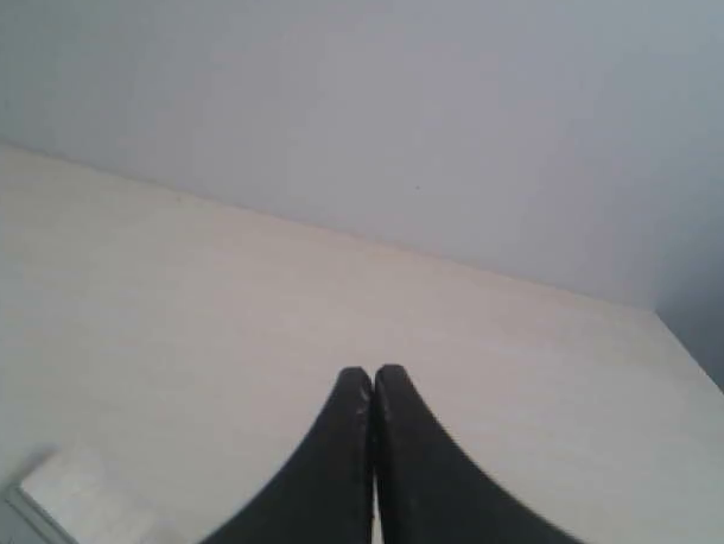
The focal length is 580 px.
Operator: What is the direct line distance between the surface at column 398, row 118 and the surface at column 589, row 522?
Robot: 16.3 inches
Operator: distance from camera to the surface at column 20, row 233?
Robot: 20.1 inches
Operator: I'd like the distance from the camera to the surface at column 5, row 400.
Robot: 14.1 inches
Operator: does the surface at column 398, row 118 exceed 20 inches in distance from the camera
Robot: Yes
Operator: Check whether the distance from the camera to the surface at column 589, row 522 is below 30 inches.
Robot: Yes
